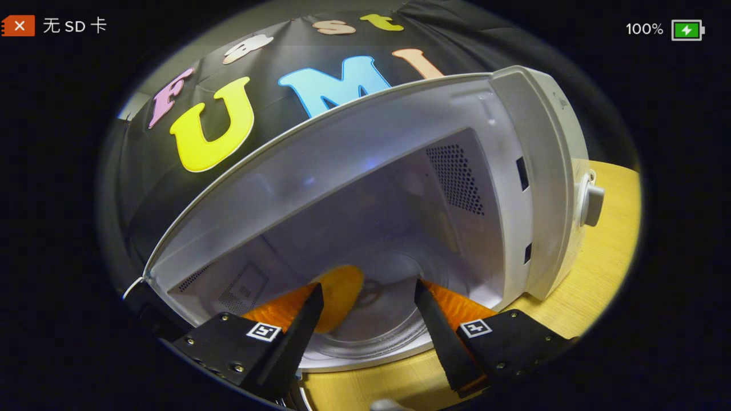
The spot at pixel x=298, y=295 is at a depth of 11.8 cm.
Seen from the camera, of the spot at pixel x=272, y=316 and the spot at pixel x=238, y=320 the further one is the spot at pixel x=272, y=316.
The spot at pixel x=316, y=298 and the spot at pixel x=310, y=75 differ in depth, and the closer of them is the spot at pixel x=316, y=298.
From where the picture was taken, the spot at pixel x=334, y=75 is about 42.9 cm away.
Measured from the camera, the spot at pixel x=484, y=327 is 5.7 cm away.
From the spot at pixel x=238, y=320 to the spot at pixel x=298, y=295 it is 5.9 cm.
